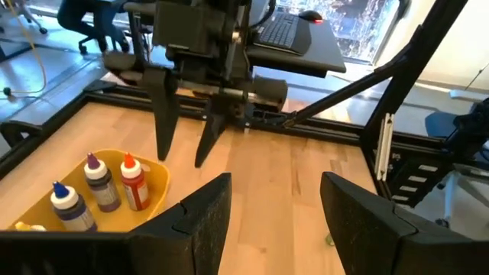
Query: To get the yellow tray seen at (119,221) to the red-labelled bottle, which way does it have to go in the frame: down or up?
Result: up
Query: Do you think the red-labelled bottle is too wide for the gripper fingers if they open to 3 inches? Reply YES or NO.
Result: NO
Query: left or right: which way must the yellow tray seen at (119,221) shift to be centred horizontally in the frame?
Result: right
Query: Does the red-labelled bottle have to move left or right to be centred horizontally in the picture?
Result: right
